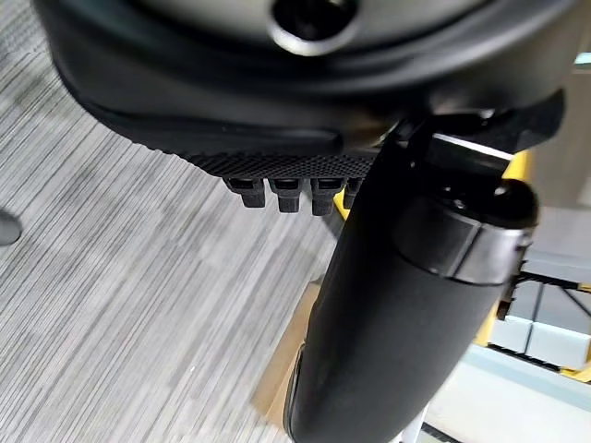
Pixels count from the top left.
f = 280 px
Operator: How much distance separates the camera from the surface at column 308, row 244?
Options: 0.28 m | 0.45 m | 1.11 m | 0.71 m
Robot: 1.11 m
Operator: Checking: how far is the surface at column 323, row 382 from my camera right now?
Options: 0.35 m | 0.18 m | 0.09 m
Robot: 0.09 m
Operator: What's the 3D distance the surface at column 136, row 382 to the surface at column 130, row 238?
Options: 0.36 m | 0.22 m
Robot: 0.36 m
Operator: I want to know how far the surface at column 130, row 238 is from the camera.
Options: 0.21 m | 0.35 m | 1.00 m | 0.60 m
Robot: 0.60 m
